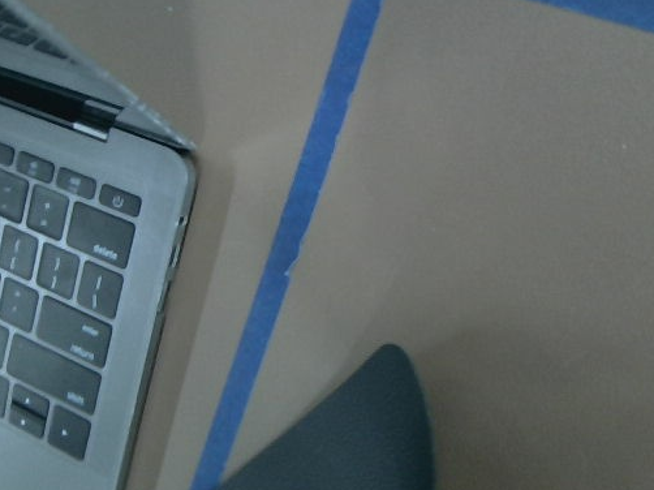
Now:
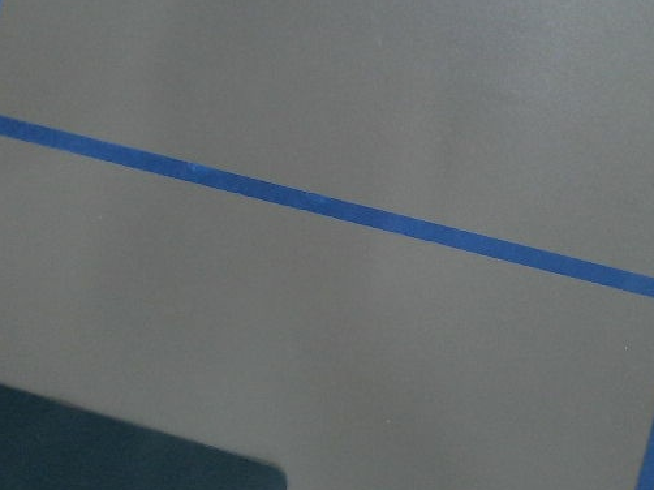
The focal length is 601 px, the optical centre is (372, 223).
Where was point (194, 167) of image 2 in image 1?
out of view
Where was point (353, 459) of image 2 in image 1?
out of view
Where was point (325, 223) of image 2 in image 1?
out of view
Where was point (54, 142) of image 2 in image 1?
out of view
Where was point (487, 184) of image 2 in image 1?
out of view
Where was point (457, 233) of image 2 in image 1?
out of view
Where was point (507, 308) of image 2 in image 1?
out of view
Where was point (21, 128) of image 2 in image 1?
out of view
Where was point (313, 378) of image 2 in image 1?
out of view
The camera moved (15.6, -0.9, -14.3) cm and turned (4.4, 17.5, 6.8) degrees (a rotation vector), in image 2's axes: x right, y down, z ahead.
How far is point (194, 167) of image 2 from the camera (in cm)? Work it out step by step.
Same point in image 1: out of view, so can't triangulate
Estimated depth: about 31.4 cm
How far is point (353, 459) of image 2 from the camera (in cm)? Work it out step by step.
Same point in image 1: out of view, so can't triangulate
Estimated depth: about 31.6 cm
